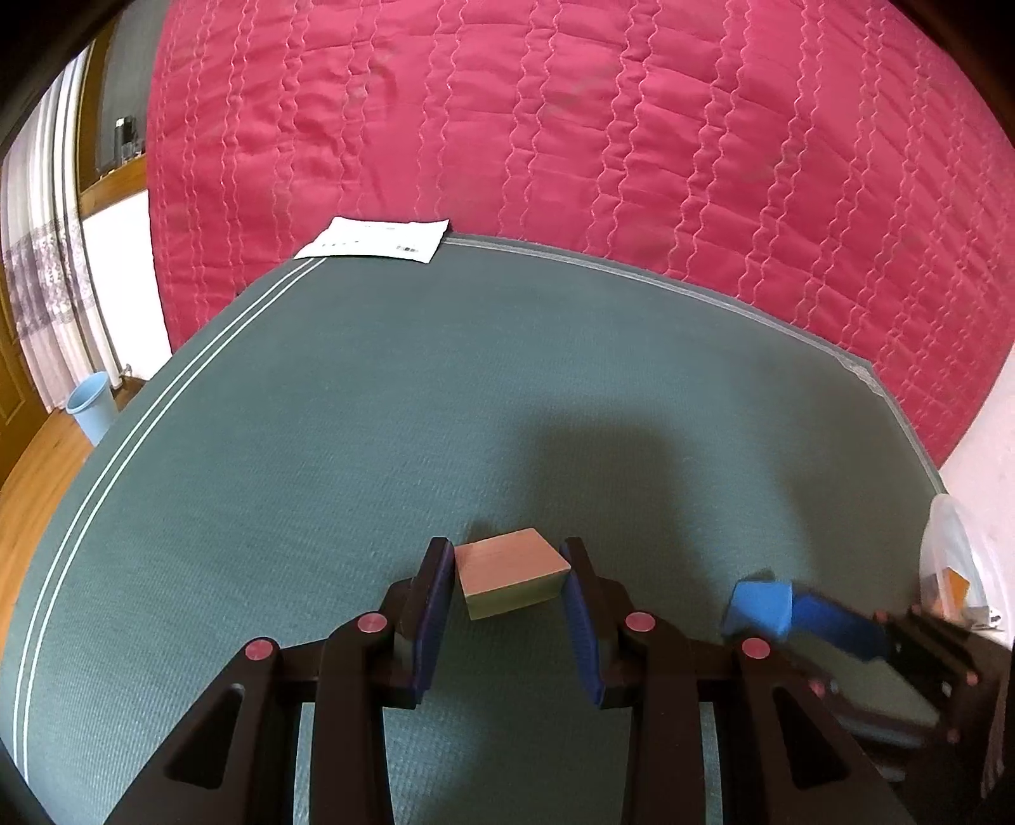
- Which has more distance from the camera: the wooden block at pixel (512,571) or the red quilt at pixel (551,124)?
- the red quilt
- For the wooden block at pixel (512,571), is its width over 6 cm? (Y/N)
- N
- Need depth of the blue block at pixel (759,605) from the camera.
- roughly 13.2 cm
